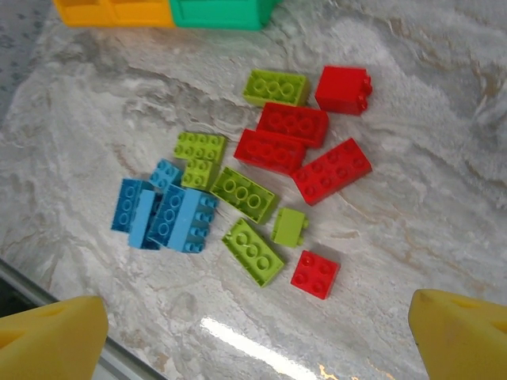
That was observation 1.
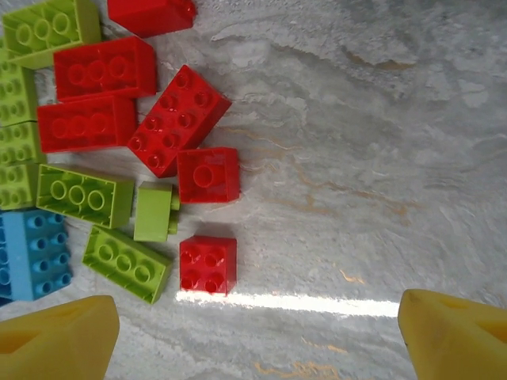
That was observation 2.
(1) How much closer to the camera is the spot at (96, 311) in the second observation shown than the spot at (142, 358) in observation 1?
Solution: 25 cm
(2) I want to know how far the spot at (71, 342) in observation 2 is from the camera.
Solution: 7 cm
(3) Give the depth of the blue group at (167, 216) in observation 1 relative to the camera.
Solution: 33 cm
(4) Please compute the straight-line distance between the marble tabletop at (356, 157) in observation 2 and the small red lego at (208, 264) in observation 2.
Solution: 11 cm
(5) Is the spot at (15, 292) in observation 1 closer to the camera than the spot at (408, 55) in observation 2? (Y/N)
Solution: N
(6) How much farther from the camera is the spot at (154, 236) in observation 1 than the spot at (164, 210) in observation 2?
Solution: 15 cm
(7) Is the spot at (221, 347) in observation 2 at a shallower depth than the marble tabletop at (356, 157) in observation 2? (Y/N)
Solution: N
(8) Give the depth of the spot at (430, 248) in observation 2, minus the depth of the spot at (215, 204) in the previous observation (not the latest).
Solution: -16 cm
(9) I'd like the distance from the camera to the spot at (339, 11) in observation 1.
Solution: 32 cm
